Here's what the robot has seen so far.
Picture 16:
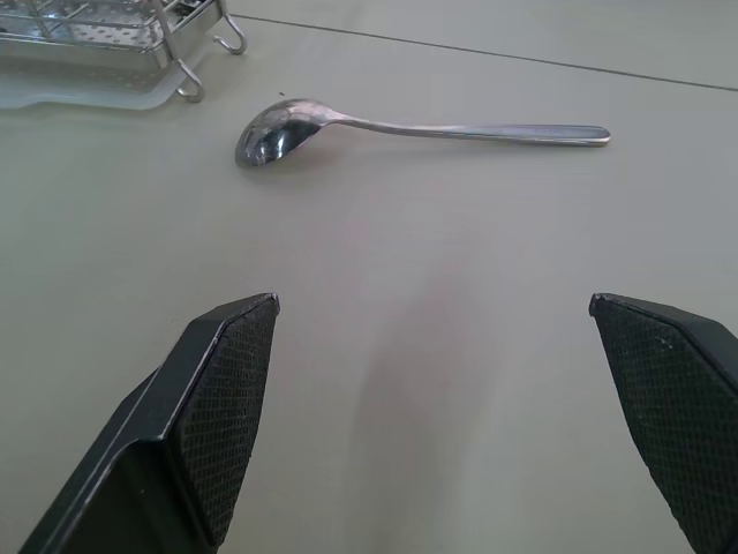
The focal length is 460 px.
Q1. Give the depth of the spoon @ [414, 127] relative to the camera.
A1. 20.9 centimetres

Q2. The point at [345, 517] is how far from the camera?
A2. 11.2 centimetres

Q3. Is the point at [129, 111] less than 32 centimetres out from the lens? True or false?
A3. True

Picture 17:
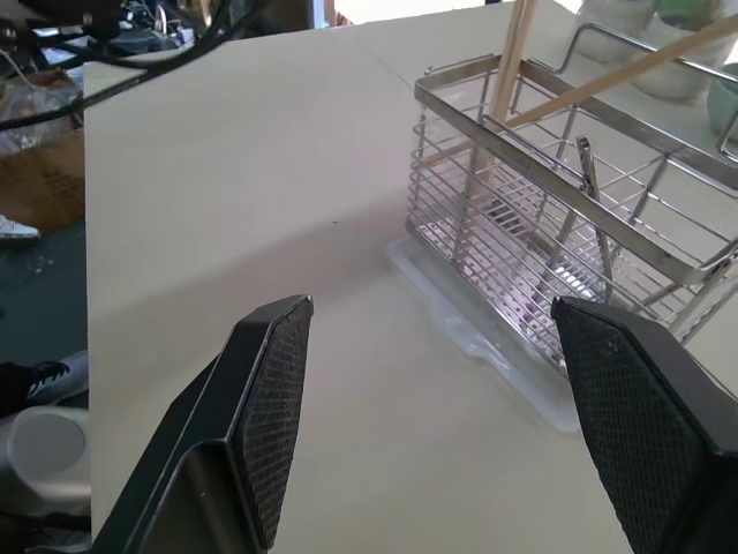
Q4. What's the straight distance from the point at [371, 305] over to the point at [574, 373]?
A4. 25.4 centimetres

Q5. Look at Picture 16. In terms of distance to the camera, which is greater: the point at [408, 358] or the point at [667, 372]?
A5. The point at [408, 358]

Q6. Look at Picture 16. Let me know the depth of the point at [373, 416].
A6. 13.0 centimetres

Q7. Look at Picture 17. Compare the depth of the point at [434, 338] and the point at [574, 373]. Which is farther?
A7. The point at [434, 338]

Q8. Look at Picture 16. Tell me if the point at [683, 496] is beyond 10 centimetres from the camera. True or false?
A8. False

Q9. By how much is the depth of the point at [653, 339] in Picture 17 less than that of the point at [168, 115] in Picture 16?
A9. 15.7 centimetres

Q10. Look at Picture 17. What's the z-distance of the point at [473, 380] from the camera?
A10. 30.2 centimetres

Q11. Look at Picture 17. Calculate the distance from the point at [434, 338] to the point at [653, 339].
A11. 25.5 centimetres

